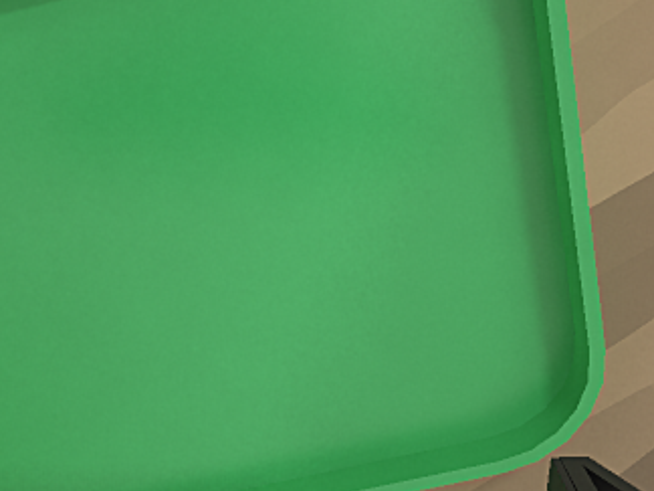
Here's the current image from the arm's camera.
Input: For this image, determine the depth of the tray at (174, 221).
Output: It's roughly 203 mm from the lens.
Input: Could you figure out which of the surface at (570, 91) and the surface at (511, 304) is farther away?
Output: Probably the surface at (511, 304).
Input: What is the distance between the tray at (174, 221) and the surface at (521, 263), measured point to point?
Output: Best guess: 82 mm.
